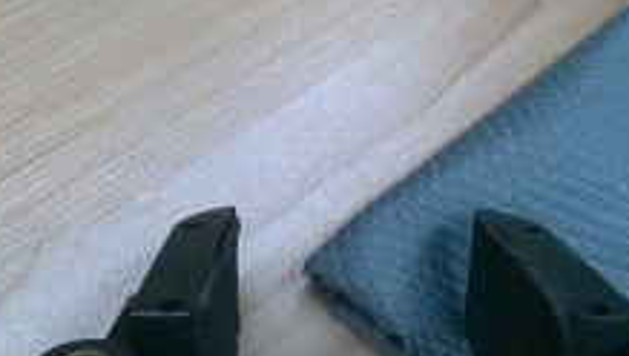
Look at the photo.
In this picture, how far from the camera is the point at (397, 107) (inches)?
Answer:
The point at (397, 107) sits about 5.2 in away.
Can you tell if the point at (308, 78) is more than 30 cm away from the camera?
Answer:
No
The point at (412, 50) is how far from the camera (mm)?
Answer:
139 mm.
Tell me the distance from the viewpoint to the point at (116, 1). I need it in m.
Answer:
Depth: 0.139 m.
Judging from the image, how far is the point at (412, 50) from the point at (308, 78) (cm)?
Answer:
Somewhere around 2.4 cm.
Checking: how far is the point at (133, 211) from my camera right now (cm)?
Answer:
Looks like 11.6 cm.
